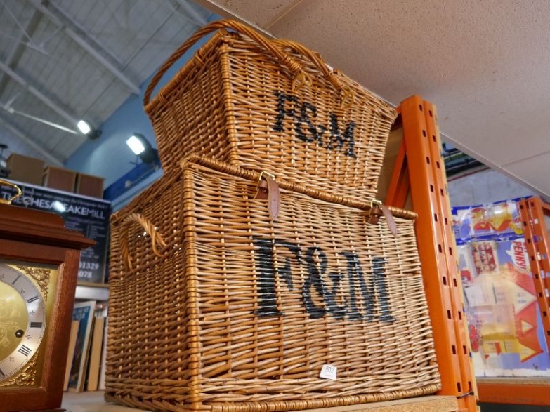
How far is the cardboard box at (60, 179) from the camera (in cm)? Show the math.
Edge pixels: (44, 175), (75, 182)
True size ≈ 33.8 cm
Apparent size = sqrt((75 - 44)^2 + (182 - 175)^2) = 32 px
Focal length ≈ 460 px
Depth = focal length * true size / apparent size = 460 * 33.8 / 32 = 485.9 cm
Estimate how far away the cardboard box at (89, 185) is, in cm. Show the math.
Edge pixels: (75, 182), (103, 188)
True size ≈ 31.7 cm
Apparent size = sqrt((103 - 75)^2 + (188 - 182)^2) = 29 px
Depth = focal length * true size / apparent size = 460 * 31.7 / 29 = 502.8 cm
